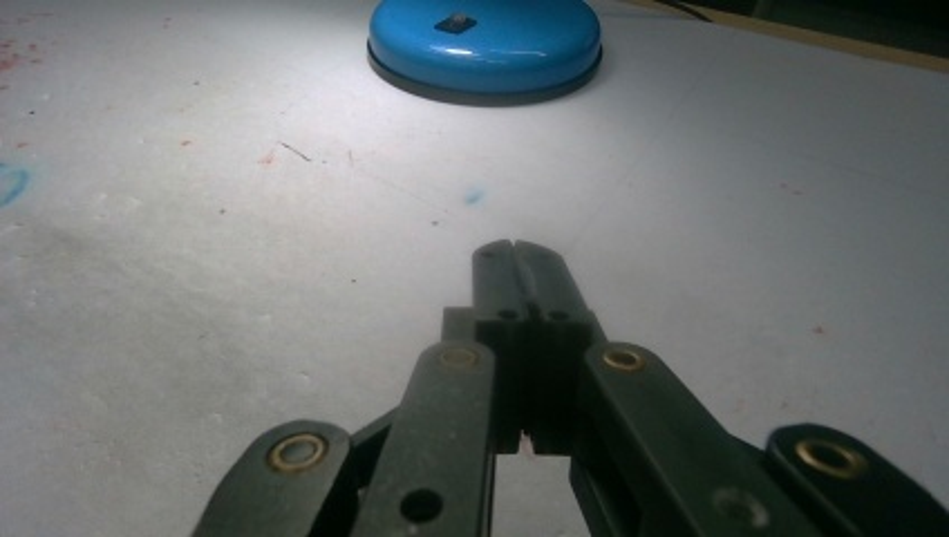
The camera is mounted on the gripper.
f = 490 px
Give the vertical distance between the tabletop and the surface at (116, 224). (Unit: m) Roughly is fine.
0.00
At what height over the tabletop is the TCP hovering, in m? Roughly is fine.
0.04
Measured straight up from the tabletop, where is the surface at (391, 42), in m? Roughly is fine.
0.02
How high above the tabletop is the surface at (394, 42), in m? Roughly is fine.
0.02
